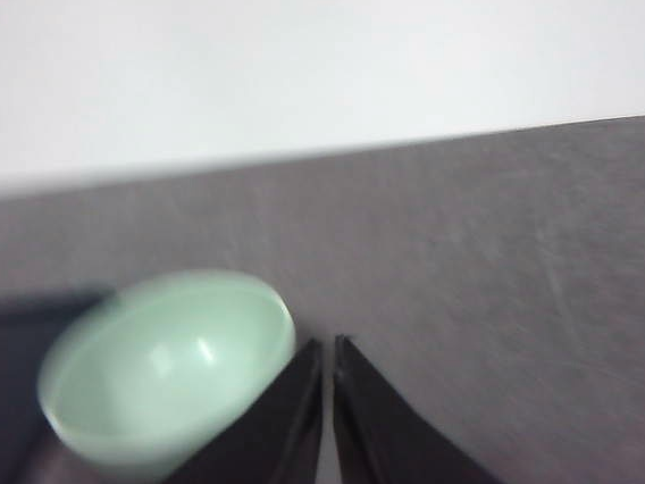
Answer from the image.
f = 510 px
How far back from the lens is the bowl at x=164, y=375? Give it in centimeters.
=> I'd say 32.2 cm.
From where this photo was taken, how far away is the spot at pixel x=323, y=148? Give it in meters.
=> Somewhere near 0.697 m.
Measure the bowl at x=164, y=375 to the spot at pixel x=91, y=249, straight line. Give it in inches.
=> Roughly 9.2 in.
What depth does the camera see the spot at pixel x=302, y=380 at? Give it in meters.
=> 0.101 m, roughly.
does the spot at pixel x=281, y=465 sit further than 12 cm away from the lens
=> No
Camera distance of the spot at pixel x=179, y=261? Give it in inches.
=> Close to 18.2 in.
